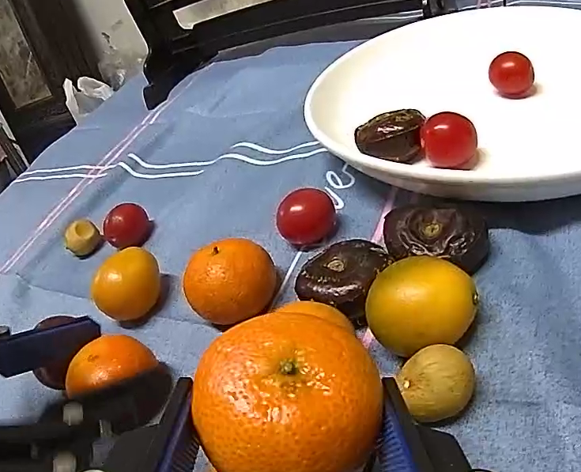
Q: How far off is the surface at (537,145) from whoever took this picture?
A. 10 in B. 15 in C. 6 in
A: A
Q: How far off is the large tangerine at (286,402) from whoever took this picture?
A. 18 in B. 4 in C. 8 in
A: B
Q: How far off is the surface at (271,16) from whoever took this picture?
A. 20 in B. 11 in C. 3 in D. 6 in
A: A
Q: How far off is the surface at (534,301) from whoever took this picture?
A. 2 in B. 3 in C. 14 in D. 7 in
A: D
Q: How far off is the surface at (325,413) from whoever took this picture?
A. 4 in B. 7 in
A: A
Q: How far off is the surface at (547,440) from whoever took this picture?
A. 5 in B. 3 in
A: A
